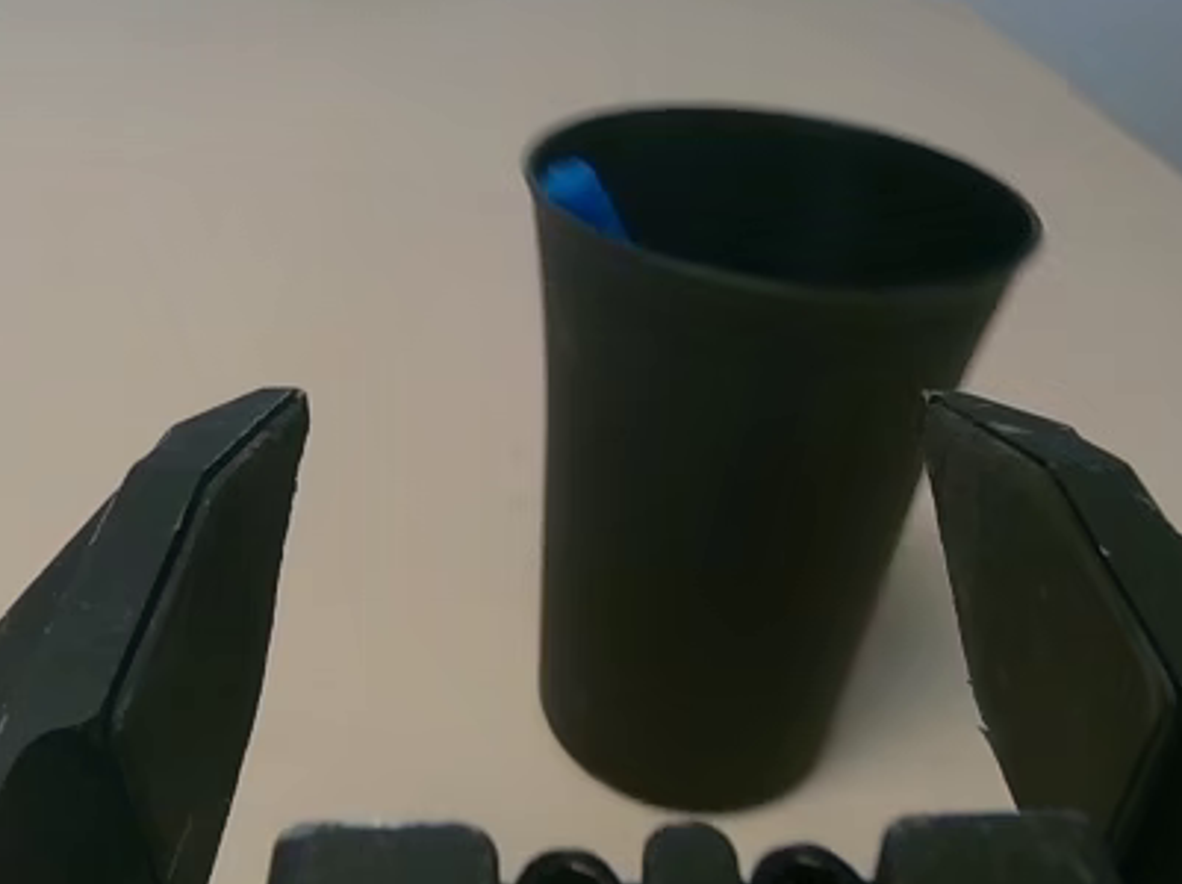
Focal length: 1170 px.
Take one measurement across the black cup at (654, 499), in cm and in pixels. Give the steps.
Real span ≈ 12.7 cm
Edge pixels: (555, 733), (817, 118)
Span in pixels = √((817 − 555)² + (733 − 118)²) = 668 px
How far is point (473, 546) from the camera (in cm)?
27.4
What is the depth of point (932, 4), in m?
0.911
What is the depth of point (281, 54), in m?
0.648
